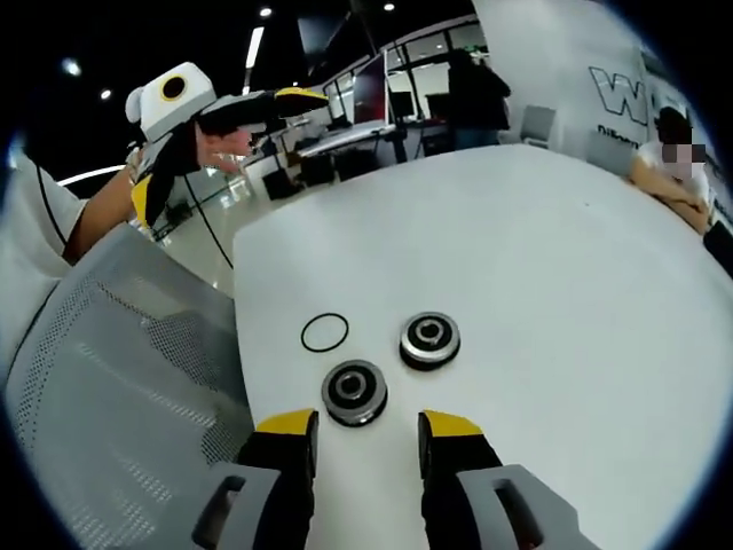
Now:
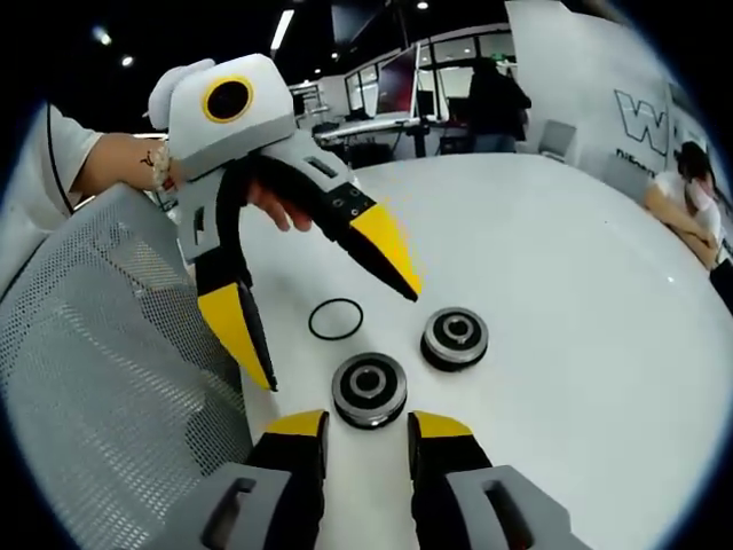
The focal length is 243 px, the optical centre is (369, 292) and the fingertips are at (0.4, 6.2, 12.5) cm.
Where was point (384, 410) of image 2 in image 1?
[367, 409]
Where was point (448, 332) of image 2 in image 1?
[420, 336]
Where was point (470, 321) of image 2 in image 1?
[441, 323]
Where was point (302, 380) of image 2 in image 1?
[298, 389]
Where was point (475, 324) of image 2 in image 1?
[446, 326]
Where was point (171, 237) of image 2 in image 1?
[170, 270]
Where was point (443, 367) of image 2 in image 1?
[419, 367]
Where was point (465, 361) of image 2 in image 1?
[438, 360]
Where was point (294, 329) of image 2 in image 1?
[289, 344]
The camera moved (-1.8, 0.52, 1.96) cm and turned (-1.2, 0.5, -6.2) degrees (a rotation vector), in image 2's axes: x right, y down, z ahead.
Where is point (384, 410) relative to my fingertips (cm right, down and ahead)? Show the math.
Match in image 1: (367, 409)
Lens distortion: too large to triangulate
Depth by eye ≈ 11.3 cm
Right of the camera ≈ 0.8 cm
Down from the camera ≈ 6.0 cm
From the fingertips = (right, down, depth) - fingertips = (0.8, 6.0, 11.3) - (0.4, 6.2, 12.5) = (0.4, -0.2, -1.2) cm
If I closed now, would that point be between the fingertips? yes
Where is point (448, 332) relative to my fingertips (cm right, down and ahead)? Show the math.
Match in image 1: (420, 336)
Lens distortion: small
Without the rotation = (420, 336) rotated by (1.2, -0.5, 6.2) degrees = (413, 336)
Shift in x = 413 - 448 = -35 px
Pixels from centre = 413 - 369 = 44 px
Depth = (focal length × move right - pixels from centre × move ahead) / shift = (243 × (-1.8) - 44 × 1.96) / (-35) = (-437.4 - 86.24) / (-35) = -523.64 / (-35) = 15.0 cm
Right of the camera ≈ 5.1 cm
Down from the camera ≈ 2.6 cm
From the fingertips = (right, down, depth) - fingertips = (5.1, 2.6, 15.0) - (0.4, 6.2, 12.5) = (4.7, -3.6, 2.5) cm
If I closed now, would that point be between the fingertips? no
